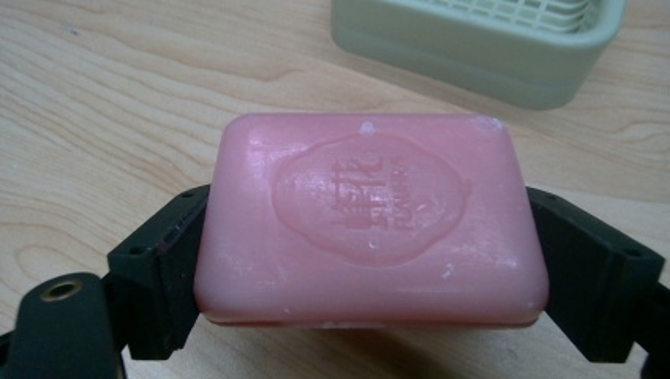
Which direction, left or right, would you tug the pale green soap dish at (515, 49) to get it farther from the middle of the image? Format: JSON

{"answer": "right"}

In a 1x2 grid whose cells are indexed by increasing x, which cell contains the pale green soap dish at (515, 49), column 0 or column 1? Format: JSON

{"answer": "column 1"}

